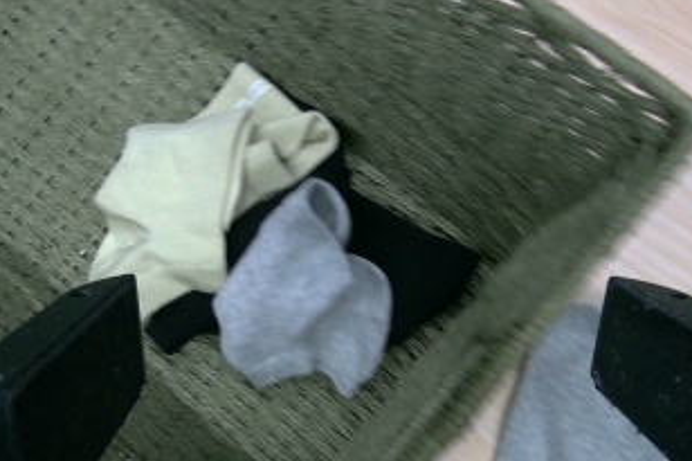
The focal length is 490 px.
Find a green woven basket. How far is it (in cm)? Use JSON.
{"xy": [522, 136], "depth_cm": 21.9}
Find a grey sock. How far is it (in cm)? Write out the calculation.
Pixel: (304, 297)
Endpoints: (246, 254), (382, 345)
Apparent span = √((382 − 246)² + (345 − 254)²) = 164 px
Physical span ≈ 7.7 cm
Depth = focal length × physical span ÷ apparent span = 490 × 7.7 ÷ 164 = 23.0 cm
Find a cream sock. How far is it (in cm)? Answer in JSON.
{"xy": [201, 167], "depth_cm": 23.7}
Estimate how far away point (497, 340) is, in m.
0.157
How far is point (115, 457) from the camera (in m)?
0.262
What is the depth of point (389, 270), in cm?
23.4
